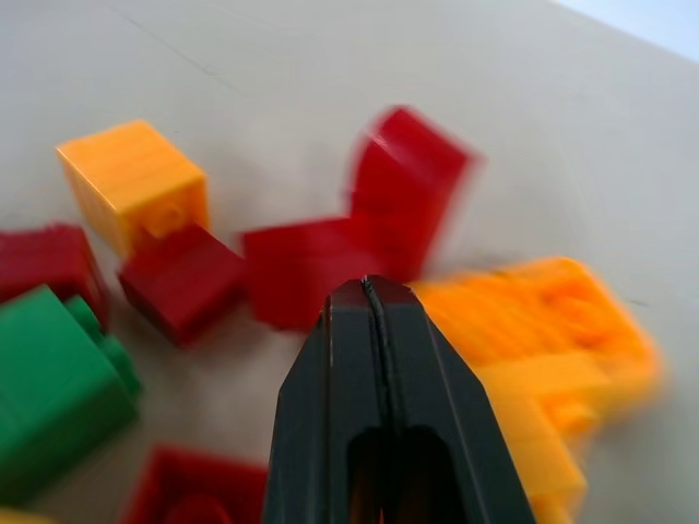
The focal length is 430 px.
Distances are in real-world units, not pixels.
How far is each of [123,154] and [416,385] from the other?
0.124 meters

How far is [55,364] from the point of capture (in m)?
0.093

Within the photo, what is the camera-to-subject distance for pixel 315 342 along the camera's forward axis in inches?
2.82

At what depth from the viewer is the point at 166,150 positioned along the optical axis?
142 millimetres

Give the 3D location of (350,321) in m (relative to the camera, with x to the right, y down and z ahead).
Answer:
(0.001, 0.010, 0.071)

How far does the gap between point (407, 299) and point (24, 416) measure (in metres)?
0.080

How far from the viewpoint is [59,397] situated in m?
0.089

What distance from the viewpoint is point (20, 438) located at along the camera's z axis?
84mm

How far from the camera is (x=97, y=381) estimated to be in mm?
93

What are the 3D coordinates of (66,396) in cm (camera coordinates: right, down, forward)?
(-5.9, 2.9, 9.0)

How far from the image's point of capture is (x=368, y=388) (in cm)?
6.0

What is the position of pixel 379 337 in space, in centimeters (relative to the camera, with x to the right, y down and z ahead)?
(0.6, 1.2, 6.9)

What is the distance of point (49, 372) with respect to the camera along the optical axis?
9.2 cm

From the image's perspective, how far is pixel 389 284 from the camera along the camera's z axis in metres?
0.086
